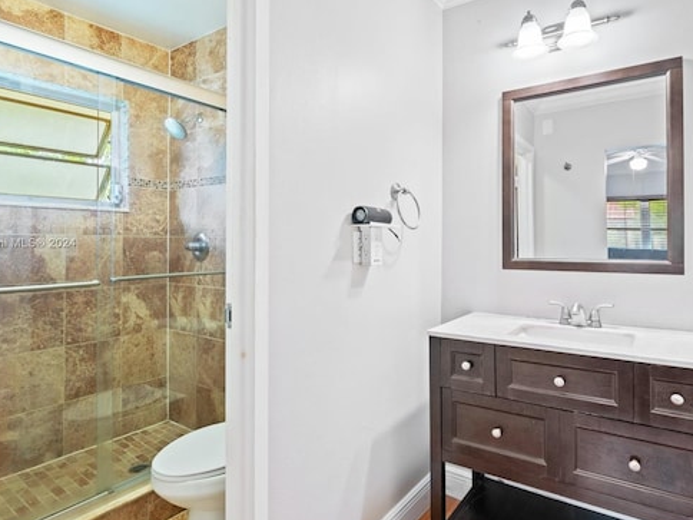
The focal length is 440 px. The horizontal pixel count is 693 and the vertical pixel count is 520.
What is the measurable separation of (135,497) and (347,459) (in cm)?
109

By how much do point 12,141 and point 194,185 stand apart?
87 centimetres

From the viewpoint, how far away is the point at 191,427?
2.60 m

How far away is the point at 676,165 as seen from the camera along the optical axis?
5.54 feet

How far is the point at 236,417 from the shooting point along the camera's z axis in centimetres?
125

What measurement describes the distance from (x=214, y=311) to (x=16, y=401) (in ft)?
3.36

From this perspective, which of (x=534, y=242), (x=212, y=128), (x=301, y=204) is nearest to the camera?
(x=301, y=204)

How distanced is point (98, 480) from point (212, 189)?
5.01 ft

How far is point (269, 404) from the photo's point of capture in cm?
131

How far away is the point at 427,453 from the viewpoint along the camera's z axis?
2166mm

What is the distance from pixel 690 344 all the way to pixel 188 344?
7.90ft

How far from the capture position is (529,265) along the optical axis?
202 cm

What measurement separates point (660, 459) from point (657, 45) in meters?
1.55

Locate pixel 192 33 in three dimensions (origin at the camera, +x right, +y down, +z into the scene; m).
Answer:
(-0.90, -1.33, 2.51)

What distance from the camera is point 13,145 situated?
216cm

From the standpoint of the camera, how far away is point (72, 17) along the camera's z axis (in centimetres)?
230

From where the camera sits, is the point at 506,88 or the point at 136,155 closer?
the point at 506,88

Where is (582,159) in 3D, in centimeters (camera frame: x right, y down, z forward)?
(104, -44, 189)

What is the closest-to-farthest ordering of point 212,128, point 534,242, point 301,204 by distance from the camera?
point 301,204
point 534,242
point 212,128

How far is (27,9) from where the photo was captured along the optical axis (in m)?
2.14

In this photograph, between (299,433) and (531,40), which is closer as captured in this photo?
(299,433)

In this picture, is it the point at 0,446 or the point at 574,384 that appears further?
the point at 0,446

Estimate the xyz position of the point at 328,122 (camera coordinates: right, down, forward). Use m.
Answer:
(-0.06, -0.48, 1.50)
